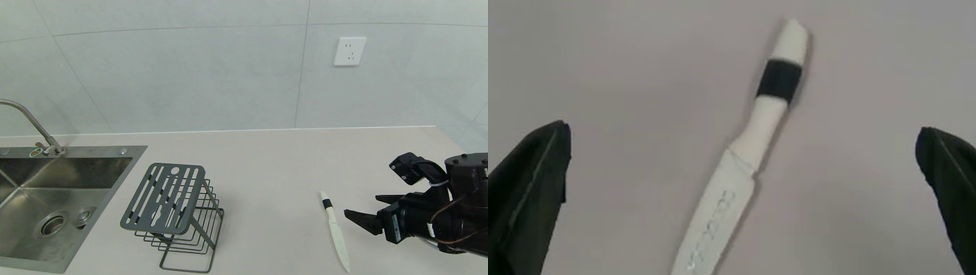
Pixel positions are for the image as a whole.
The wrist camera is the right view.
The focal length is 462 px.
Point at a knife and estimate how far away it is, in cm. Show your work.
Location: (740, 172)
Edges: (716, 167), (755, 186)
Size in pixels = √((755 - 716)² + (186 - 167)²) = 43 px
Real size ≈ 3.0 cm
Distance = focal length · real size / size in pixels = 462 · 3.0 / 43 = 32.2 cm
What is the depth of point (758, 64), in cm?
33.3
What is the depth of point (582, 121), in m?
0.344
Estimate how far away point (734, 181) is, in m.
0.309
